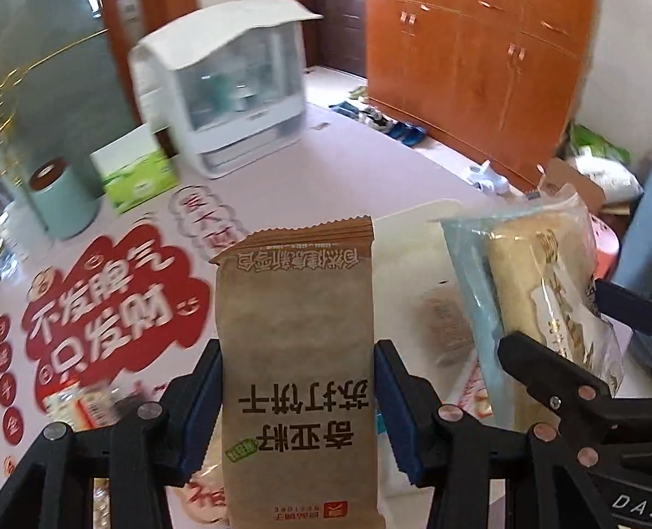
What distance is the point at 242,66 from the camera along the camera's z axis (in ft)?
1.57

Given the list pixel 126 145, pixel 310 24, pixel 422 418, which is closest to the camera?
pixel 422 418

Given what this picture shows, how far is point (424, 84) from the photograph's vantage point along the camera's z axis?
176.5 centimetres

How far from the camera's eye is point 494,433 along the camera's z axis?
7.0 cm

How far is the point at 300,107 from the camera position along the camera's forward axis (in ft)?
1.90

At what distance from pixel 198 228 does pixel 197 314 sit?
15.9cm

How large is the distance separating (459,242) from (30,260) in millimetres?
721

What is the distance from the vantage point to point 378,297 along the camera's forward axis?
407mm

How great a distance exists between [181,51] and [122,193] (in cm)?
27.4

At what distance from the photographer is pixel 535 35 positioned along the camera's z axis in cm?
105.2

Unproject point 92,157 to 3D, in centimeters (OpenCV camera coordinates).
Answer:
(-43.0, -20.3, 48.9)

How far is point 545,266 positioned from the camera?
0.401 ft

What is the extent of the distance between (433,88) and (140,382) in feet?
6.68

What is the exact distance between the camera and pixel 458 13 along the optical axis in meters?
1.28

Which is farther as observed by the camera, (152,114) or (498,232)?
(152,114)

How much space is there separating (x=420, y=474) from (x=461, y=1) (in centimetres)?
193.3

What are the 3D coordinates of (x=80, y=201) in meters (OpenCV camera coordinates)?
(-0.450, -0.119, 0.488)

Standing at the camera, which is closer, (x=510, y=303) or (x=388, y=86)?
(x=510, y=303)

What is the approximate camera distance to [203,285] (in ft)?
1.41

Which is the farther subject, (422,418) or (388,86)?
(388,86)

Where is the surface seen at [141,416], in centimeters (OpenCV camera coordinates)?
(-4.4, 3.7, 6.6)

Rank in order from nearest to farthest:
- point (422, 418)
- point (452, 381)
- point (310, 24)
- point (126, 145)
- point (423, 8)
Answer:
1. point (422, 418)
2. point (452, 381)
3. point (126, 145)
4. point (423, 8)
5. point (310, 24)

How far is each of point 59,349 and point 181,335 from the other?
207 mm
